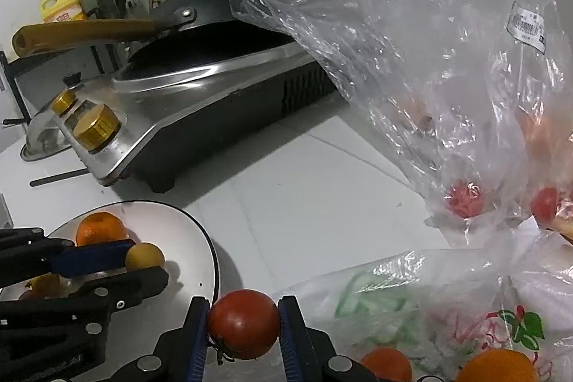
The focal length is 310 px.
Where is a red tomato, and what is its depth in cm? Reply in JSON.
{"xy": [245, 320], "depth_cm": 10.3}
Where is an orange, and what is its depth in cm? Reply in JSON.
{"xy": [100, 227], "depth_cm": 19.7}
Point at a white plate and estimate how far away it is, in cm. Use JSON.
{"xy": [192, 265], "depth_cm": 18.7}
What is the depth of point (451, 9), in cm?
12.9
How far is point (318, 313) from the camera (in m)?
0.144
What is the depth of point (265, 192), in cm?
25.8
